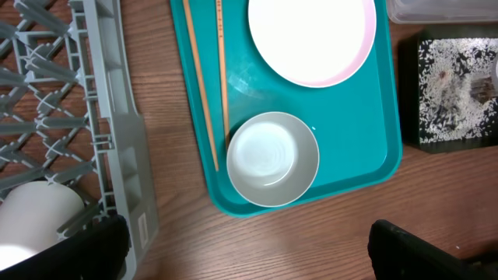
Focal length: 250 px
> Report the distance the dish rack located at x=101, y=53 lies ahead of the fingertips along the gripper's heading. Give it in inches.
The dish rack located at x=101, y=53: 6.4 in.
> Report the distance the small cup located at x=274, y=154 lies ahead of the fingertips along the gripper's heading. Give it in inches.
The small cup located at x=274, y=154: 9.6 in.
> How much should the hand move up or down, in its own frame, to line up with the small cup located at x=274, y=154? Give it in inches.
Shift 4.1 in down.
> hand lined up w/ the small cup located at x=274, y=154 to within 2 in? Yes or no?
no
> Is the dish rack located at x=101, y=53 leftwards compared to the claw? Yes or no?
yes
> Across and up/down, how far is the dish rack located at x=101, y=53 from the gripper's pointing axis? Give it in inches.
The gripper should go 5.1 in left and 1.7 in up.
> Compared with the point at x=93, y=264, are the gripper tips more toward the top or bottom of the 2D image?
The gripper tips are nearer the top of the 2D image than the point at x=93, y=264.
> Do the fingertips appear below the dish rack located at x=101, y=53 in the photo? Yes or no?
Yes.
